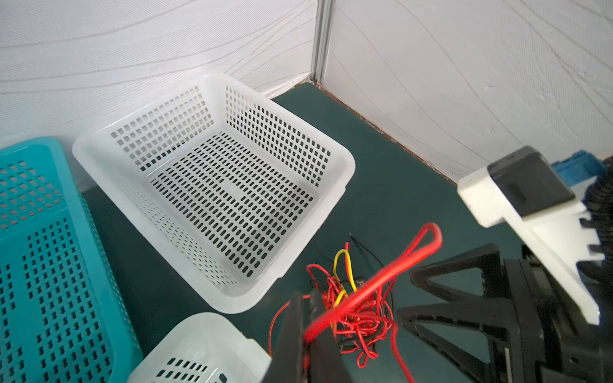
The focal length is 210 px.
- How far back from the lens is the green mat at (397, 185)? (in centimetres)
= 43.9
- How much distance separates the camera from the spot at pixel (453, 73)? (in centimetres)
= 40.8
- Can you tell how far the spot at pixel (266, 303) is from the camera? (in centimetres)
= 31.0
- I want to know how far the spot at pixel (377, 73) is from the camera. (in centimetres)
= 52.1
- Is the spot at pixel (117, 141) located more distant from the camera compared to the spot at pixel (254, 338)? Write 1 for yes and 0 for no.
= 1
- Camera distance of the spot at pixel (347, 214)? (in centimetres)
= 39.6
- Camera distance of the spot at pixel (529, 164)? (in centimetres)
= 12.1
- Please estimate how far the spot at pixel (117, 141) lies from the spot at pixel (377, 73). (in centimetres)
= 54.5
